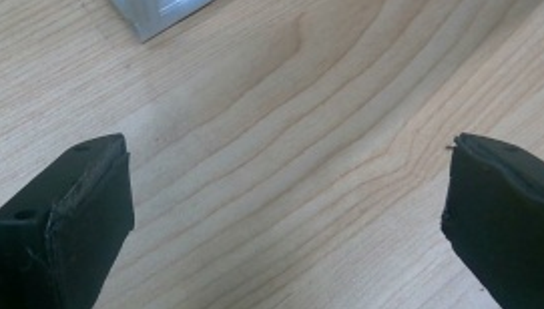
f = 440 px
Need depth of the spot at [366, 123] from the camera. It's roughly 6.7 in from the lens.
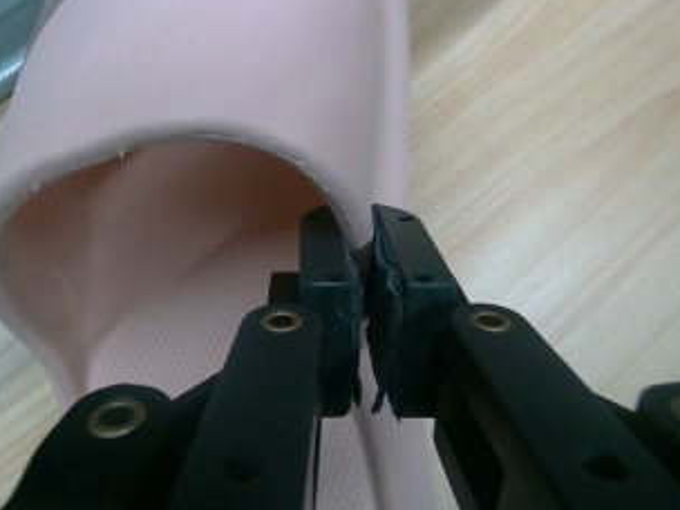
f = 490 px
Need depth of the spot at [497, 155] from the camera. It's roughly 7.8 in from the lens.
